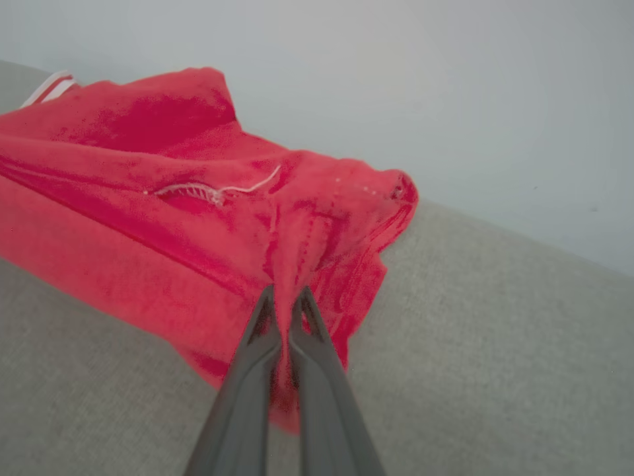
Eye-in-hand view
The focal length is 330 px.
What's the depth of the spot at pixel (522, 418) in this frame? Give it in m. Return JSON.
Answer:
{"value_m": 0.157}
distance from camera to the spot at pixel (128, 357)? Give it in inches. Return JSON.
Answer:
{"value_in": 6.2}
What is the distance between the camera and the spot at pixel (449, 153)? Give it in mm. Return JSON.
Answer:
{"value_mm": 426}
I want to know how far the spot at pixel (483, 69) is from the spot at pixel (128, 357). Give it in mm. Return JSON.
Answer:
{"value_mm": 403}
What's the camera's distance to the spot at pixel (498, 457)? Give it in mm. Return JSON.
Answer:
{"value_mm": 145}
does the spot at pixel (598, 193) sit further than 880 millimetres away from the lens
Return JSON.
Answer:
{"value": false}
